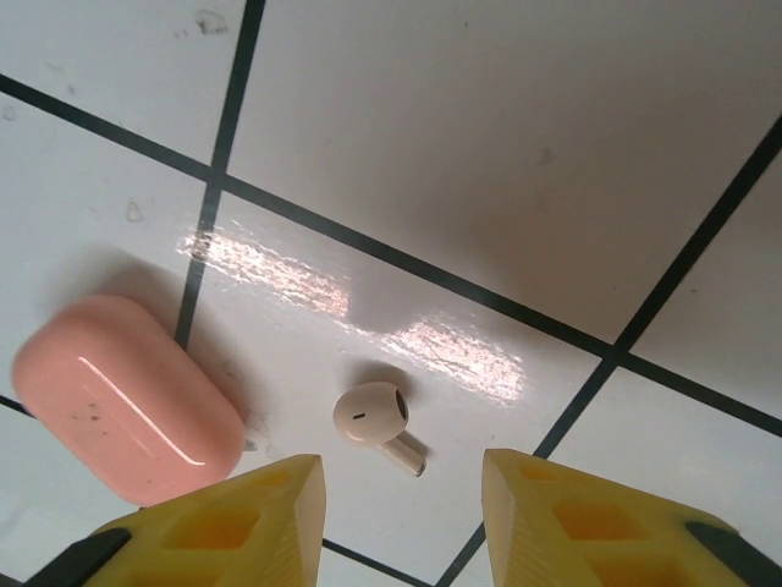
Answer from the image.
To carry the pink pod located at (122, 398) over to the earbud located at (370, 416), should the arm head toward the left side of the frame?
A) yes
B) no

B)

If the earbud located at (370, 416) and the pink pod located at (122, 398) were packed into a tray keeping their left-to-right order from the photo, which end would the earbud located at (370, 416) go in, right or left?
A) left
B) right

B)

